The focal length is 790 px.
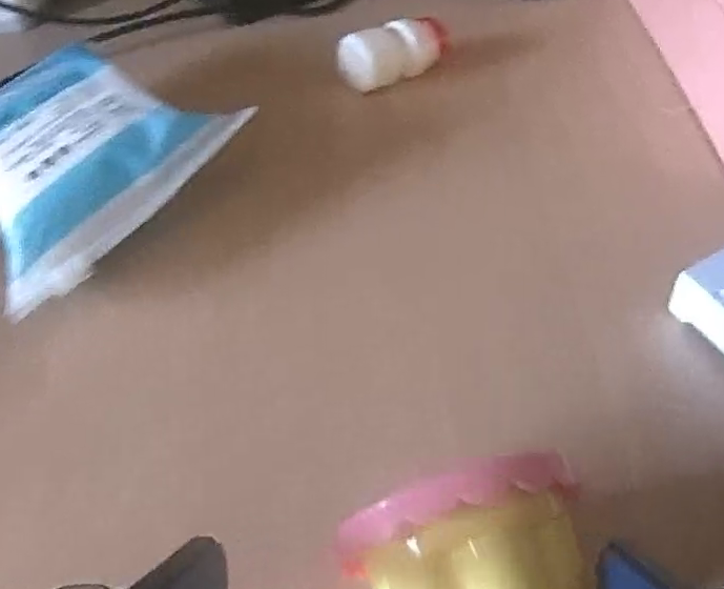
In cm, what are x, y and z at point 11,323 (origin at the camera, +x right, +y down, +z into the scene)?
(-11.7, 0.8, 24.4)

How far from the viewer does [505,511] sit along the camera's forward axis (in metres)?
0.141

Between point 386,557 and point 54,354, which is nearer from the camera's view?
point 386,557

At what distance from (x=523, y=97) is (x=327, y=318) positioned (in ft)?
0.492

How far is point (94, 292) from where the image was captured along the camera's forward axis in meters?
0.253

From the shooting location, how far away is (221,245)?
26.7 centimetres

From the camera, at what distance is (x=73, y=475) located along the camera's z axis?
0.673 feet

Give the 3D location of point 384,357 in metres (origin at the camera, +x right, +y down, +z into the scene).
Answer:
(0.006, 0.018, 0.232)

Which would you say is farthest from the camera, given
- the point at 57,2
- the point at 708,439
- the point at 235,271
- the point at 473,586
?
the point at 57,2

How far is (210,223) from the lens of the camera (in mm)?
275

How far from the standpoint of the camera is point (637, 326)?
23.8 cm

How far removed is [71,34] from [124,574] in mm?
302

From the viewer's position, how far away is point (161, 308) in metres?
0.247

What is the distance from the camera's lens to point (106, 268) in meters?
0.261

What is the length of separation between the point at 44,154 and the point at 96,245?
3.7cm

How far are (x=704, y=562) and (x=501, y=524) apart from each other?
8.0 cm

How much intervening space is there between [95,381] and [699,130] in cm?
26.1

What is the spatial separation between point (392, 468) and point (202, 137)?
0.127m

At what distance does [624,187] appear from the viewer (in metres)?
0.287

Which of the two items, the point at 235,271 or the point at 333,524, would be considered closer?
the point at 333,524

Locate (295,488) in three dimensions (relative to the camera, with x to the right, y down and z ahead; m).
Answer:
(-0.018, 0.051, 0.202)

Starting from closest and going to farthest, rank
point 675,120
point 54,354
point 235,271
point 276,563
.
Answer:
point 276,563
point 54,354
point 235,271
point 675,120

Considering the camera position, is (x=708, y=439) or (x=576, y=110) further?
(x=576, y=110)
